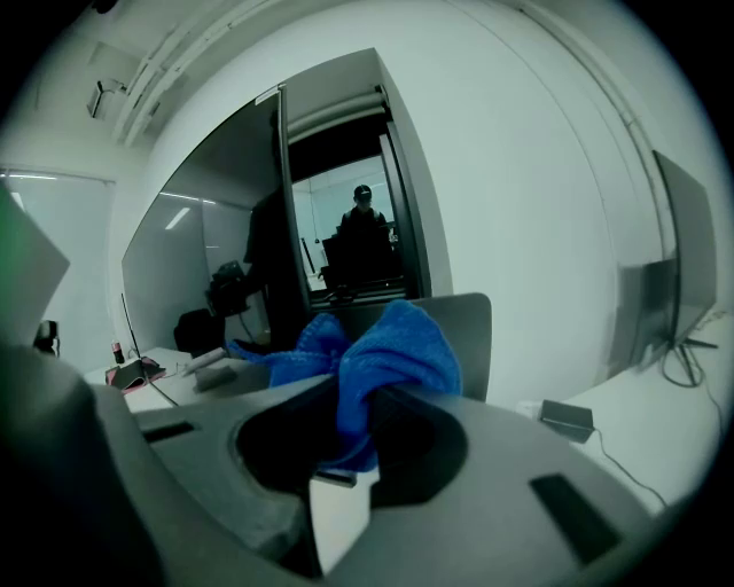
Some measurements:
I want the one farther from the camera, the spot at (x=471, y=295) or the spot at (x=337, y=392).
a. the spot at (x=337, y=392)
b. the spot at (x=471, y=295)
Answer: b
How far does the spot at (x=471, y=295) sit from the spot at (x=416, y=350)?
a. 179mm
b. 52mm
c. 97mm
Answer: a
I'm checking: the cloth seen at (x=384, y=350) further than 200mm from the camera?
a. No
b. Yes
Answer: a
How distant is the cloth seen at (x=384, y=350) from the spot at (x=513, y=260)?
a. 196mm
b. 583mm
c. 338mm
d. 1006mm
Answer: c
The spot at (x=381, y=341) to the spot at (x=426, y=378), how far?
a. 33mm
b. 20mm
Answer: a
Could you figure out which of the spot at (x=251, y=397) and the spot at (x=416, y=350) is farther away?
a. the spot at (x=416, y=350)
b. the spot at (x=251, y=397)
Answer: a
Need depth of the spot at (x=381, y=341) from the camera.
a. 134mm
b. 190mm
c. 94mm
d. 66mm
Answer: c
